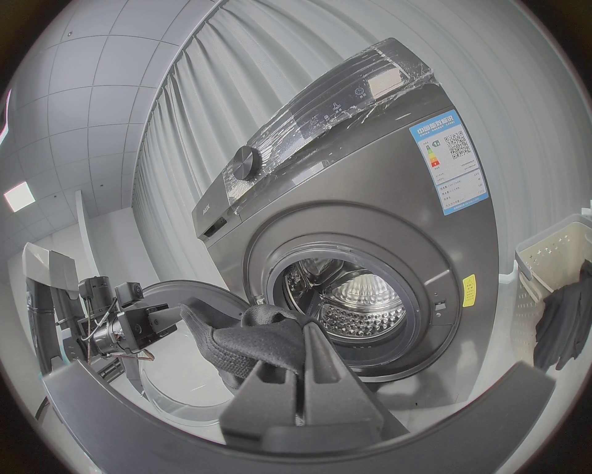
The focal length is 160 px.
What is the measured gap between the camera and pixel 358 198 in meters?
0.197

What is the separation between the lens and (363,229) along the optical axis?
0.698ft

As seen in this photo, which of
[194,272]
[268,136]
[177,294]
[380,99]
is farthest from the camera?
[194,272]

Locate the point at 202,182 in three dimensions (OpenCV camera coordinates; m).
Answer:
(-0.743, -0.425, 1.111)

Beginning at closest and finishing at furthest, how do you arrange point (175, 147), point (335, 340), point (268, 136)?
1. point (268, 136)
2. point (335, 340)
3. point (175, 147)

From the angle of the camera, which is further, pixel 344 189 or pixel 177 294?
pixel 177 294

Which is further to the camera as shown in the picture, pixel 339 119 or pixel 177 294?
pixel 177 294

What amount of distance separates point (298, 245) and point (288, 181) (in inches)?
4.37

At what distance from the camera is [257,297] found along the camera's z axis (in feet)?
1.308

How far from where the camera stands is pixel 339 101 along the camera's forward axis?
0.158 m

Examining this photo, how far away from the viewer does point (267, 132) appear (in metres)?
0.227

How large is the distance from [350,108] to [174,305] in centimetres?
49.2

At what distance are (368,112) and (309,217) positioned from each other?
16.5 cm

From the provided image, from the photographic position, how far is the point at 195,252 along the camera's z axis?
1.549m

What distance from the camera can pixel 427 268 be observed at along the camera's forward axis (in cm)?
18.1

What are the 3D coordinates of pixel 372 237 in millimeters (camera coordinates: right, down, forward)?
(106, 1, 211)

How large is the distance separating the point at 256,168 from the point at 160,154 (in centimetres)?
220.4

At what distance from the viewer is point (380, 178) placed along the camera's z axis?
0.174m

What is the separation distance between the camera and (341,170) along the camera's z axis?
19.4 centimetres

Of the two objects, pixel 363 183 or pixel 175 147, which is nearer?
pixel 363 183

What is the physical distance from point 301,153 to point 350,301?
56.2cm

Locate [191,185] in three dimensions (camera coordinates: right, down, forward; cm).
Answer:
(-92.5, -45.2, 121.0)

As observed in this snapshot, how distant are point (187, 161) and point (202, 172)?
0.264 meters
